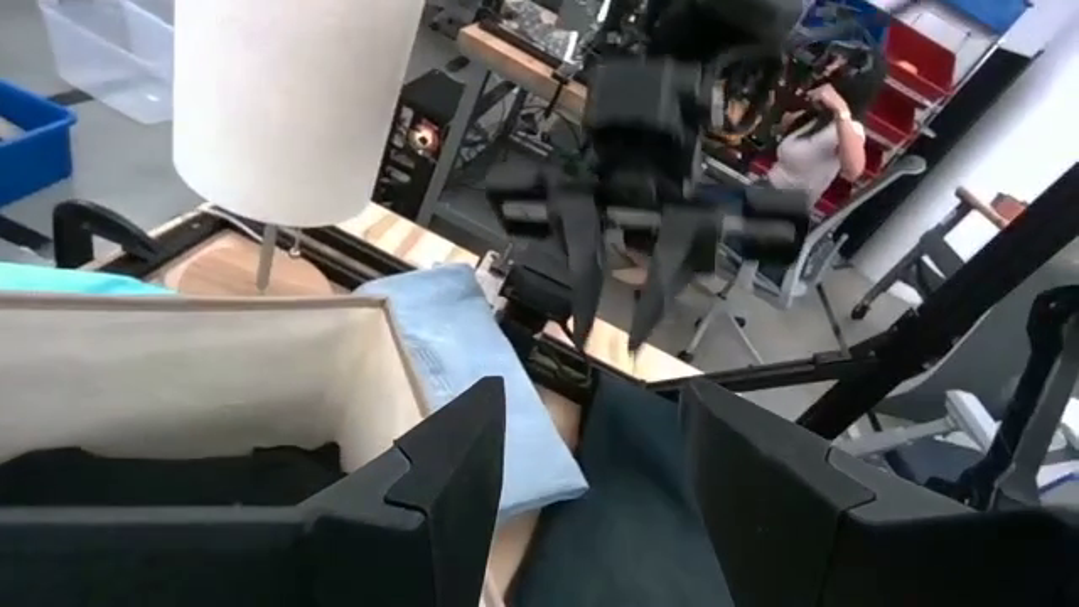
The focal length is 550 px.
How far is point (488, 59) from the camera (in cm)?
176.4
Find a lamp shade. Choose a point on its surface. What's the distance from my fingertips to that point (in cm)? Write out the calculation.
Where the fingertips would meet: pixel (595, 403), depth ≈ 11.0 cm
Lamp shade: pixel (290, 66), depth ≈ 36.6 cm
Forward = object depth − fingertip depth = 36.6 − 11.0 = 25.6 cm
Right of the fingertips ≈ -18.2 cm
Down from the fingertips ≈ -18.2 cm
Straight-line distance = √(forward² + right² + down²) = √(25.6² + (-18.2)² + (-18.2)²) = 36.3 cm
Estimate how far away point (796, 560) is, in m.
0.07
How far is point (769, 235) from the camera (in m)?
0.30
